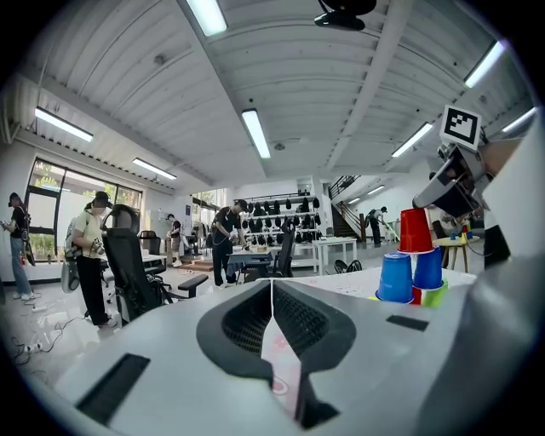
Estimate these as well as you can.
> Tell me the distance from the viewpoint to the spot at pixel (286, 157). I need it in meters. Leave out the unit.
3.116
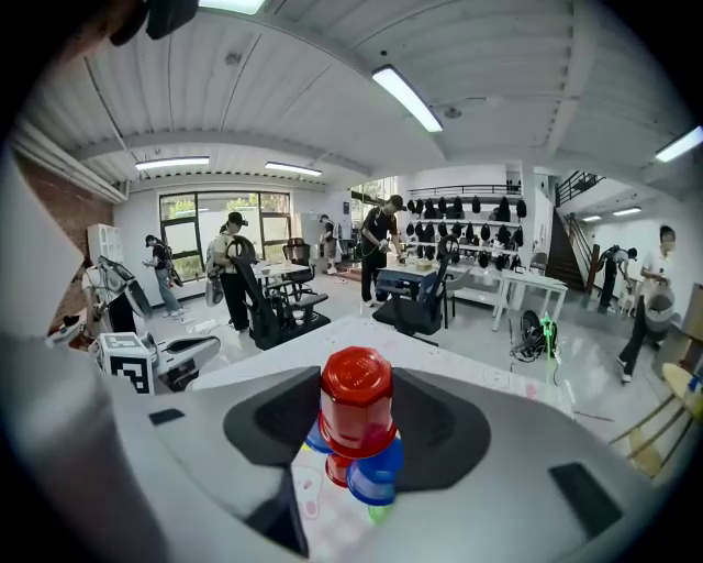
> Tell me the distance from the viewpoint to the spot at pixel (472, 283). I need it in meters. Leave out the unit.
3.088
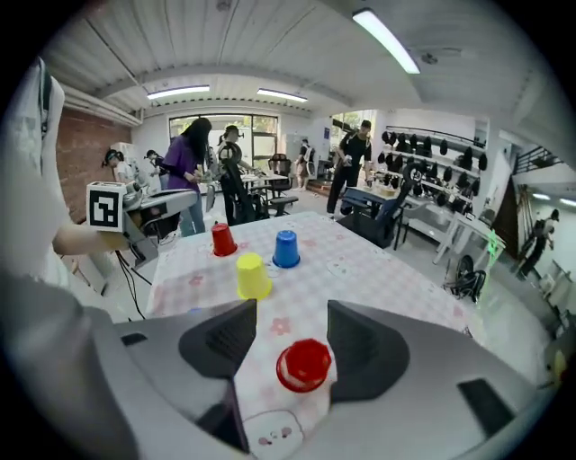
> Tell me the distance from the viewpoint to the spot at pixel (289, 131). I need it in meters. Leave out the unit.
4.104
